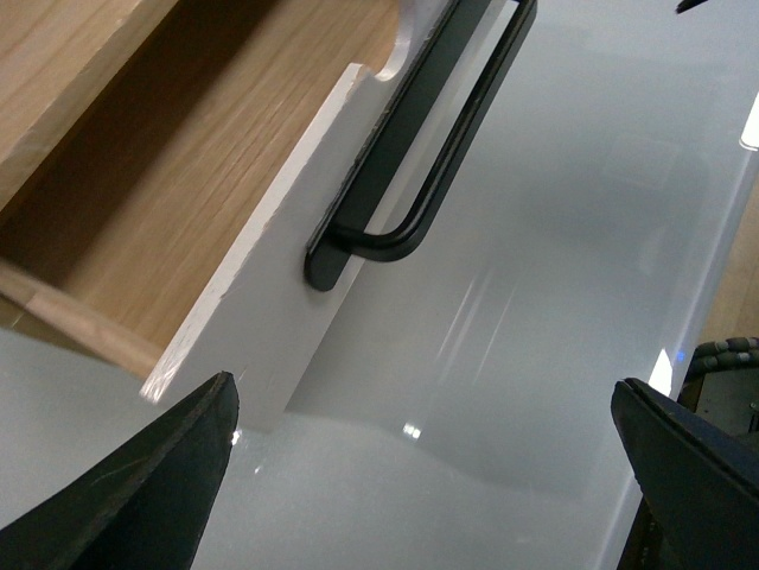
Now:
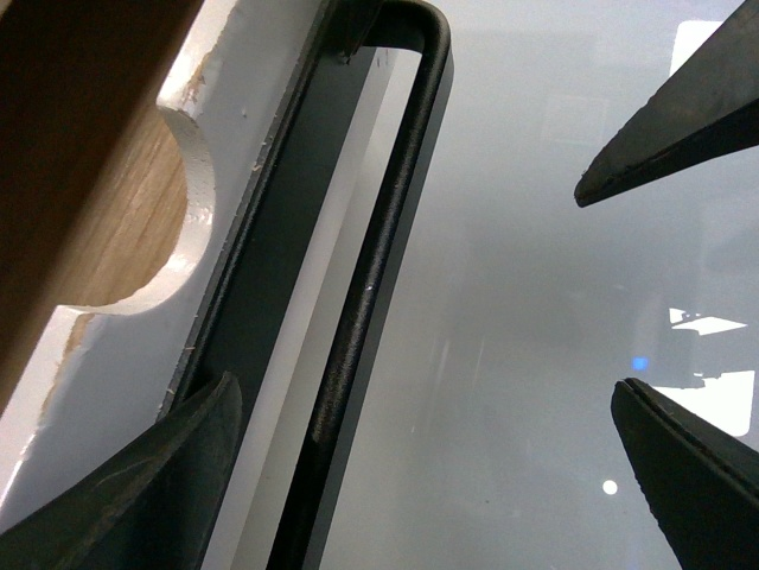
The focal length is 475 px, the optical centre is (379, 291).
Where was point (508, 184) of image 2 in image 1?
[504, 123]
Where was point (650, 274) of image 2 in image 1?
[587, 190]
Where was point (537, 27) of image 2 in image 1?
[553, 20]
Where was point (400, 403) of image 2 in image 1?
hidden
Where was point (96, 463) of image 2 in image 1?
on the gripper
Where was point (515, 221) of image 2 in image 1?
[503, 147]
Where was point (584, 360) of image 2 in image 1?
[528, 237]
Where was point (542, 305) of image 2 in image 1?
[509, 201]
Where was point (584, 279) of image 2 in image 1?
[541, 188]
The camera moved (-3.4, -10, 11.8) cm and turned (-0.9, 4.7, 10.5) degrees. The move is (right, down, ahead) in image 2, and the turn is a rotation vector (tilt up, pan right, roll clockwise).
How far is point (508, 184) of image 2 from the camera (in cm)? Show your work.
Match in image 1: (504, 123)
Lens distortion: small
Without the rotation = (504, 123) rotated by (0.9, -4.7, -10.5) degrees = (431, 101)
Disparity in y = 101 − 184 = -83 px
Pixels from centre = 101 − 291 = -190 px
Depth = (focal length × move down − pixels from centre × move ahead) / disparity = (475 × (-10) − (-190) × 11.8) / (-83) = (-4750 − (-2242)) / (-83) = -2508 / (-83) = 30.2 cm
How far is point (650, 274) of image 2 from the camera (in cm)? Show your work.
Match in image 1: (587, 190)
Lens distortion: small
Without the rotation = (587, 190) rotated by (0.9, -4.7, -10.5) degrees = (521, 154)
Disparity in x = 521 − 650 = -129 px
Pixels from centre = 521 − 379 = 142 px
Depth = (focal length × move right − pixels from centre × move ahead) / disparity = (475 × (-3.4) − 142 × 11.8) / (-129) = (-1615 − 1675.6) / (-129) = -3290.6 / (-129) = 25.5 cm
